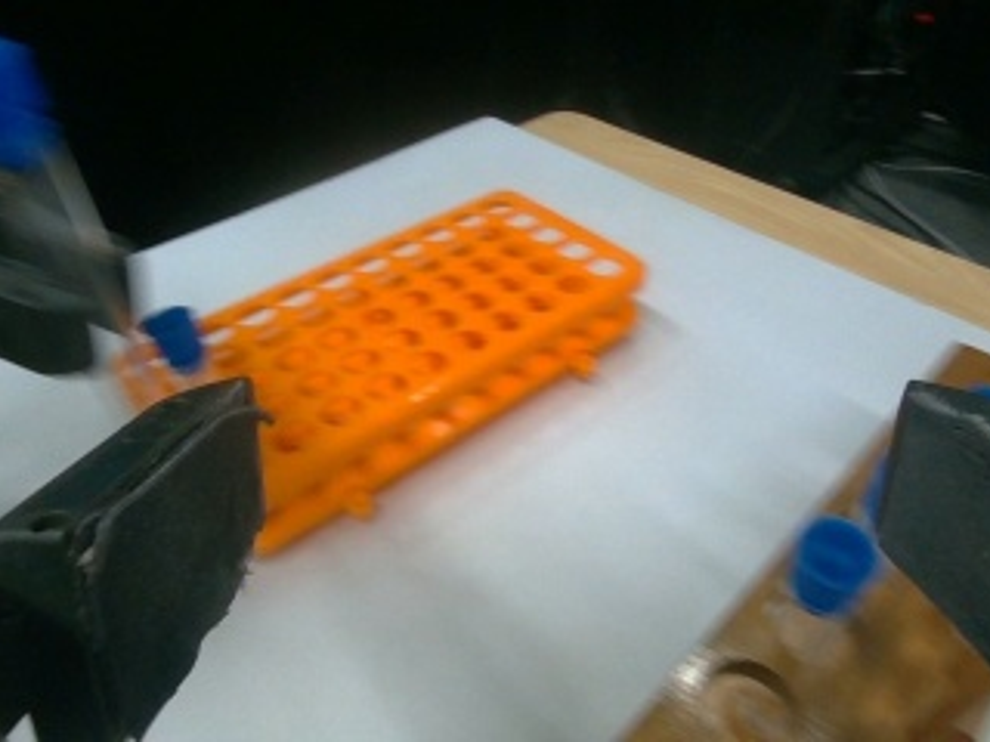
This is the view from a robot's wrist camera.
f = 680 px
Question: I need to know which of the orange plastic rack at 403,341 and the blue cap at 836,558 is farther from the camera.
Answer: The orange plastic rack.

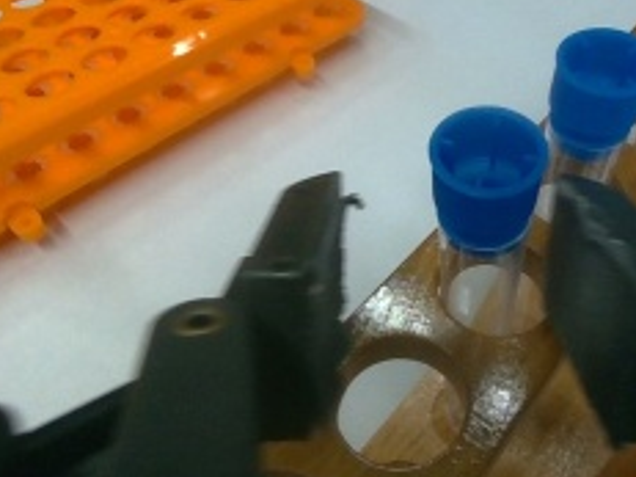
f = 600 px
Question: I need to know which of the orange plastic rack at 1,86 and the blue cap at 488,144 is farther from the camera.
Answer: The orange plastic rack.

